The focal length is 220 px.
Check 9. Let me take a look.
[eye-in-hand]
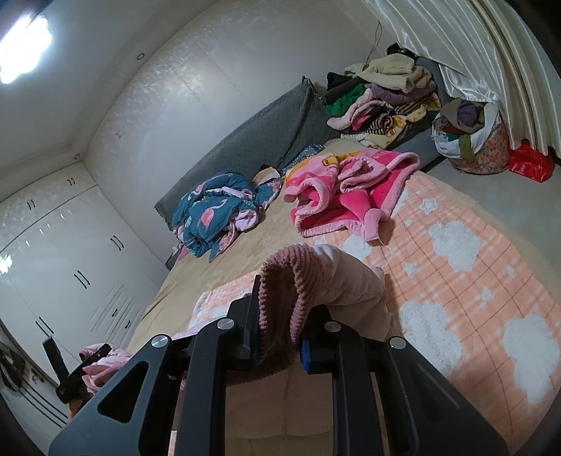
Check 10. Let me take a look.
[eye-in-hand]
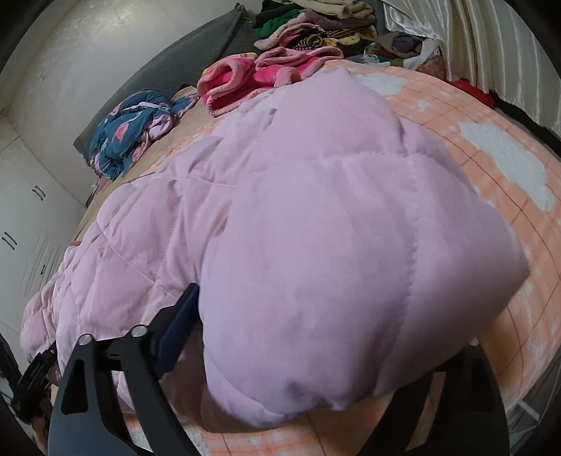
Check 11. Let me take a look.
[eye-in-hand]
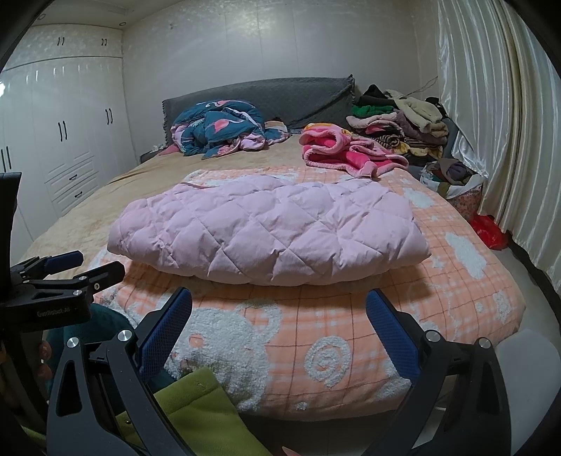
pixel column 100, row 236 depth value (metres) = 0.5
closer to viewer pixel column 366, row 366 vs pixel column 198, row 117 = pixel column 366, row 366
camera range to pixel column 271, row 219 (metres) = 0.3
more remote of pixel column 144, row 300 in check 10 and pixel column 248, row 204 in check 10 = pixel column 144, row 300 in check 10
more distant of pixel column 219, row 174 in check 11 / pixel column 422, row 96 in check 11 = pixel column 422, row 96 in check 11
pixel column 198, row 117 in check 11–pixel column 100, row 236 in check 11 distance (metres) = 1.4
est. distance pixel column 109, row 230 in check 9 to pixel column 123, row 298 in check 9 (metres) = 1.0
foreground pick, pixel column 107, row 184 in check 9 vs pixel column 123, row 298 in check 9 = pixel column 123, row 298 in check 9
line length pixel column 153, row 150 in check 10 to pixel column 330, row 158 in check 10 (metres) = 1.1
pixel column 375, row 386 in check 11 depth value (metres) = 0.2
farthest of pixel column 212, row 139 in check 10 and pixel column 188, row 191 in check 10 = pixel column 212, row 139 in check 10
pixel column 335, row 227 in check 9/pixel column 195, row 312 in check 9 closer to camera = pixel column 335, row 227 in check 9
